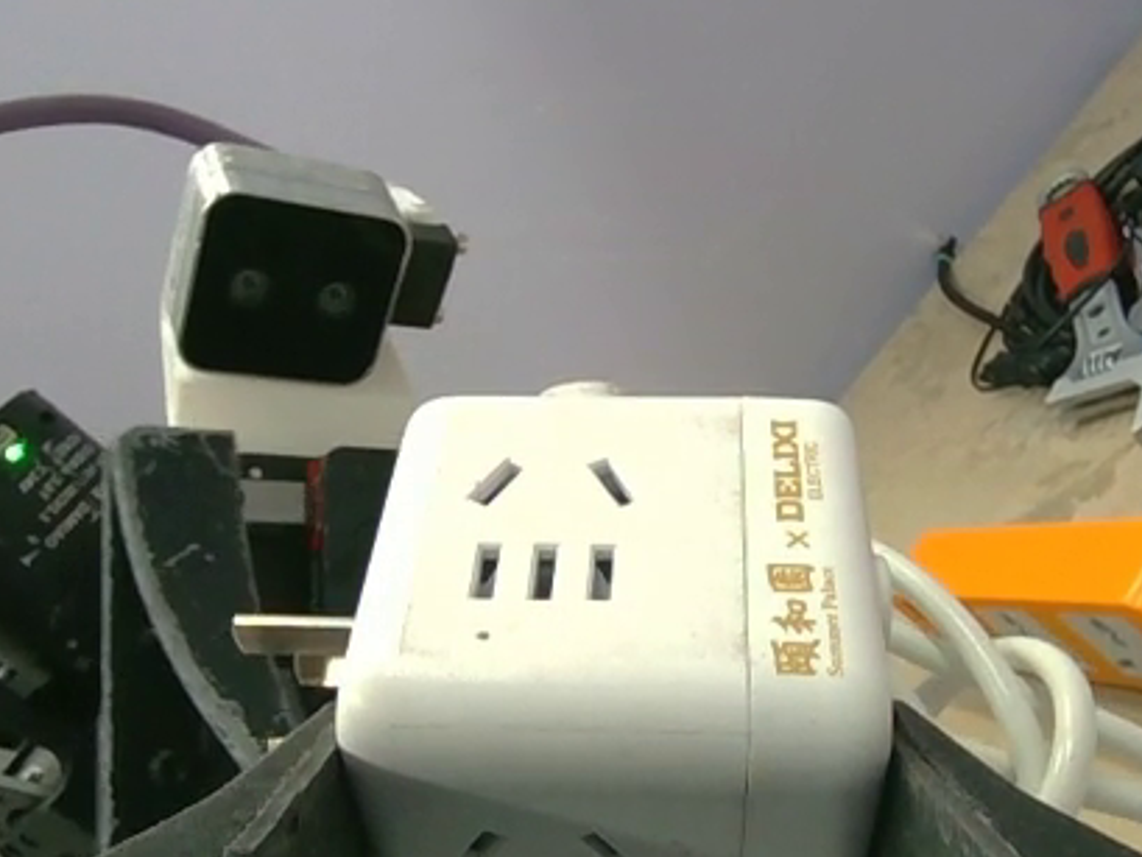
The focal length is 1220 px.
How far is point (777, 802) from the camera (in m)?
0.119
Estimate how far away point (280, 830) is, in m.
0.099
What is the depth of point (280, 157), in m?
0.245
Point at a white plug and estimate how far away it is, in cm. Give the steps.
Pixel: (610, 674)
Opposite edges: (338, 668), (890, 690)
Span in pixels = √((890 − 338)² + (690 − 668)²) = 552 px
Physical span ≈ 5.5 cm
Distance = focal length × physical span / span in pixels = 1220 × 5.5 / 552 = 12.2 cm
